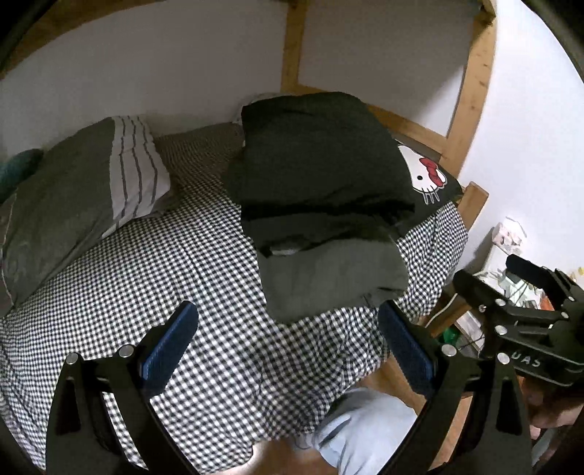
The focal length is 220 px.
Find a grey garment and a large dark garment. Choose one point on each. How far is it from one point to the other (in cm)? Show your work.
Grey garment: pixel (339, 273), depth ≈ 38.9 cm
Large dark garment: pixel (315, 178), depth ≈ 29.8 cm
Gap in the image plane ≈ 15.1 cm
Depth gap = 38.9 - 29.8 = 9.1 cm
Total distance = √(gap in the image plane² + depth gap²) = √(15.1² + 9.1²) = 17.6 cm
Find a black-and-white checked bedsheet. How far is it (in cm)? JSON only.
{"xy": [250, 380], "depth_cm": 31.4}
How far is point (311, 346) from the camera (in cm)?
36.8
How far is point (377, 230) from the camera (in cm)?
43.0
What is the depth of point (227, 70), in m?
0.95
